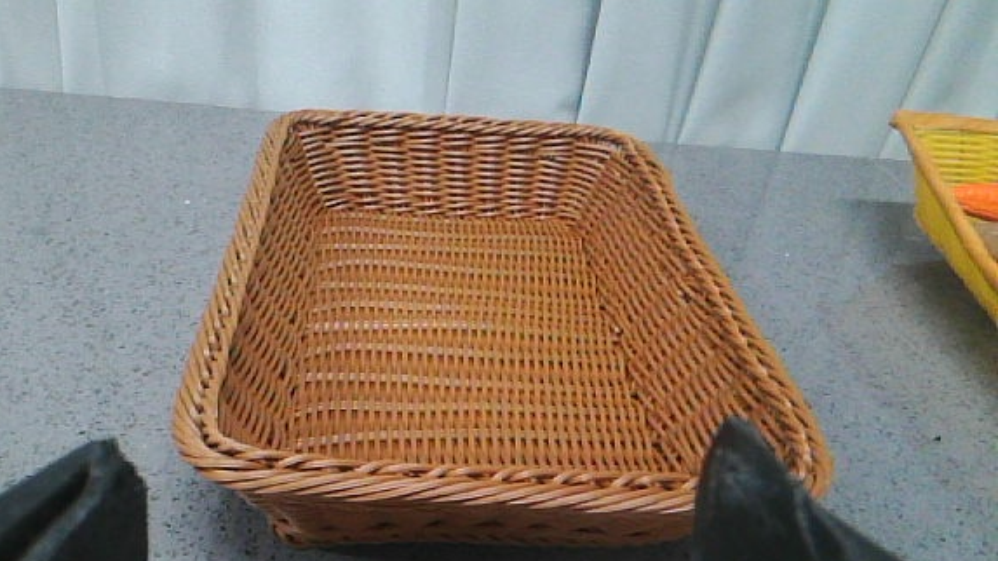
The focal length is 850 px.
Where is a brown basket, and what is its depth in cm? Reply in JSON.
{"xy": [478, 333], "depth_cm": 45.9}
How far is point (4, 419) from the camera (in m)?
0.385
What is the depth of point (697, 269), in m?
0.424
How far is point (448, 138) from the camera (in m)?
0.557
